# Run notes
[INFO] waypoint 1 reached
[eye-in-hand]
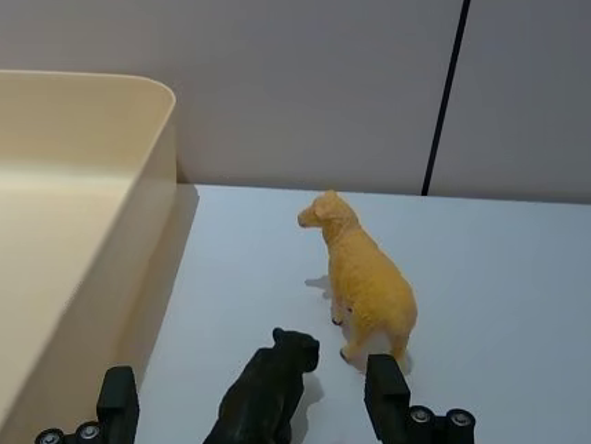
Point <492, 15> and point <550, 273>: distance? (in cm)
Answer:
16.7 cm
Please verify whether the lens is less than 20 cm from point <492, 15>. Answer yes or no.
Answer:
no
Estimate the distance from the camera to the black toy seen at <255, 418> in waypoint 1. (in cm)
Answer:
19.9 cm
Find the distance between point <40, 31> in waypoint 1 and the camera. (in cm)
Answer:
35.9 cm
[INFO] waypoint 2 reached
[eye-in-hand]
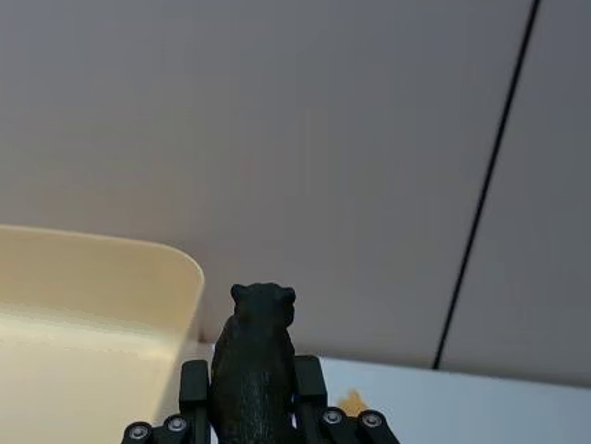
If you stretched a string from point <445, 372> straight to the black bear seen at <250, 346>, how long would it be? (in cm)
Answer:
30.1 cm
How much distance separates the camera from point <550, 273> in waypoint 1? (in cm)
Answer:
35.9 cm
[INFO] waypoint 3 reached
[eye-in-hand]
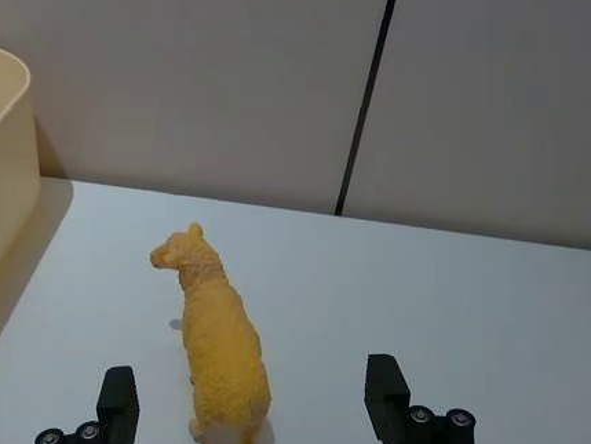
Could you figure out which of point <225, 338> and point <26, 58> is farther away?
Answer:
point <26, 58>
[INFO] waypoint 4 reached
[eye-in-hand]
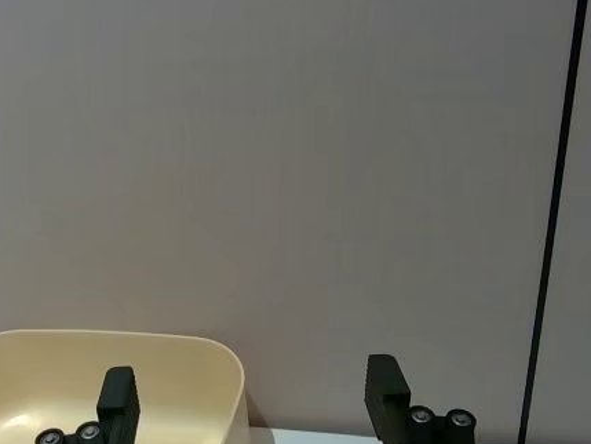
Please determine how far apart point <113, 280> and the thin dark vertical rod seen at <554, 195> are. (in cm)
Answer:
28.2 cm
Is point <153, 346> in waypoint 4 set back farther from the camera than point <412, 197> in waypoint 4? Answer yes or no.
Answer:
yes
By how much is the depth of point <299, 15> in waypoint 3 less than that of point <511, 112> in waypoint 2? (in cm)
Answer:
5.5 cm
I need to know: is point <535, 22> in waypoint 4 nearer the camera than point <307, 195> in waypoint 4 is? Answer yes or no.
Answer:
yes
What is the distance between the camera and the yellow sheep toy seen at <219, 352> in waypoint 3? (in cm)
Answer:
18.9 cm
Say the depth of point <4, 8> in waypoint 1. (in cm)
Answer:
35.1 cm
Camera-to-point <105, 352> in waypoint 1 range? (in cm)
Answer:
24.2 cm
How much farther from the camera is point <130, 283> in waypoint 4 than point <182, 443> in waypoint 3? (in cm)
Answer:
15.2 cm
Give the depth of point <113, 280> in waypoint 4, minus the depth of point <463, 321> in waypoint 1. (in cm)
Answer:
5.5 cm
